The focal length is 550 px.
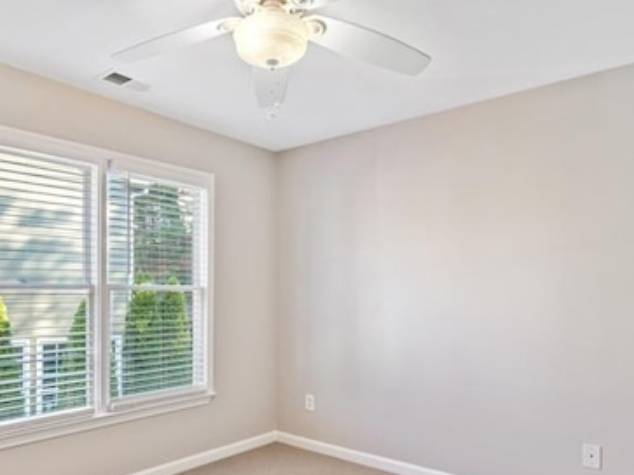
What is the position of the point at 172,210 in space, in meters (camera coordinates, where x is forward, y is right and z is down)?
(3.71, -1.00, -0.18)

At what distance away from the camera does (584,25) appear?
8.34 ft

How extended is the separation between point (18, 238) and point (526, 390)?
2.95 meters

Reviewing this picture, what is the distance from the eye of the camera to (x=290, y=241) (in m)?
4.42

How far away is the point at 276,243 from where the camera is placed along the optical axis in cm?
452

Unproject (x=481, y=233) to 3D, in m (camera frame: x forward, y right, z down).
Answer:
(3.42, 1.00, -0.02)

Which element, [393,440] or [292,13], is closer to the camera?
[292,13]

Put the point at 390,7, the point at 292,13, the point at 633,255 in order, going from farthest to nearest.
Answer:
the point at 633,255 > the point at 390,7 > the point at 292,13

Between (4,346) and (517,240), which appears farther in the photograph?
(517,240)

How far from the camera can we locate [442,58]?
9.31ft

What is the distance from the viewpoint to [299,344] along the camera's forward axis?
169 inches

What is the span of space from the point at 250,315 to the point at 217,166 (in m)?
1.17

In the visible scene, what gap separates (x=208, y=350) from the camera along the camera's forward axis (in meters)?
3.87

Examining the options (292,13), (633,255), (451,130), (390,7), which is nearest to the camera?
(292,13)

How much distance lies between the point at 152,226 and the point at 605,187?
8.79 ft

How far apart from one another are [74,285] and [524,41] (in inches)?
105

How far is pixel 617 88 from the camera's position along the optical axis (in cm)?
300

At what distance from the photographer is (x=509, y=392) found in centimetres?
323

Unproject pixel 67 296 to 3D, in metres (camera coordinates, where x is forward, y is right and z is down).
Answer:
(3.02, -1.43, 0.34)

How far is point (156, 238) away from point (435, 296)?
1.88 meters

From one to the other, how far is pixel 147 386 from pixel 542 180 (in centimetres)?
273

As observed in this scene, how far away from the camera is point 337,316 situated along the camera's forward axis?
4.08 m

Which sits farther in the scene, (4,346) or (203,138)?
(203,138)
